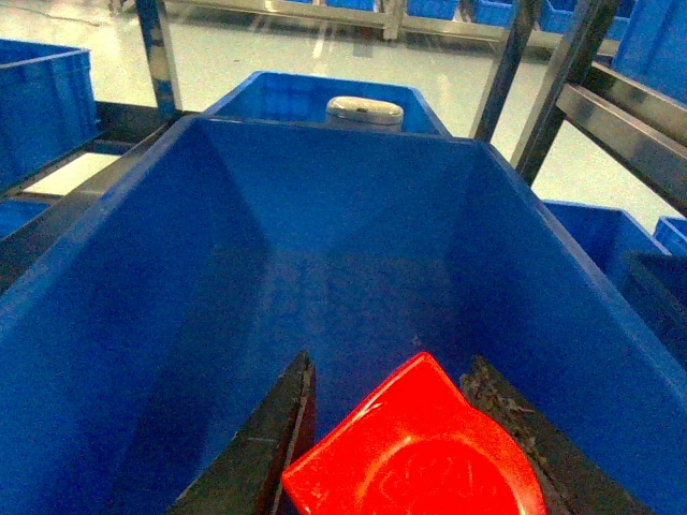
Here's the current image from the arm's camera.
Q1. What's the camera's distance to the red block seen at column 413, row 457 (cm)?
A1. Approximately 6.8cm.

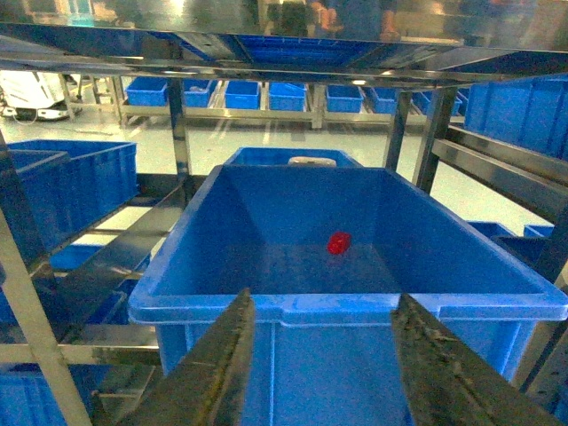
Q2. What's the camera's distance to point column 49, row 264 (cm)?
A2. Approximately 45.5cm.

